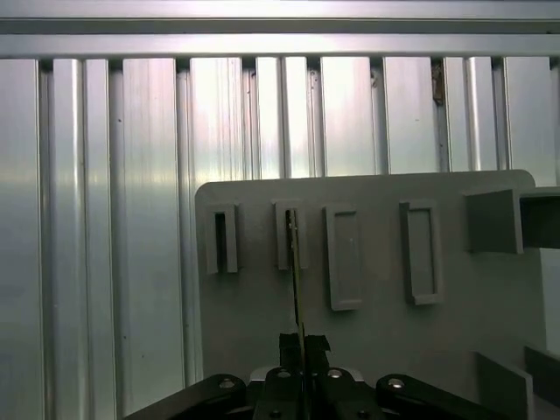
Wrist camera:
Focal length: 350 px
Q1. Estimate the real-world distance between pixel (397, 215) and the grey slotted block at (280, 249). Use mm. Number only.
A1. 72

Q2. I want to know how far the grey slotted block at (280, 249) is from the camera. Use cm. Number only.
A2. 19.3

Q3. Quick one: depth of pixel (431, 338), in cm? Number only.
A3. 20.3

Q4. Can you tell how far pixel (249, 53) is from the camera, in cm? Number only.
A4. 21.1

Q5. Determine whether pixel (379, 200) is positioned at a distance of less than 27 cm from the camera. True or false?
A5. true

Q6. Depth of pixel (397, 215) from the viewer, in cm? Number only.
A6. 20.4

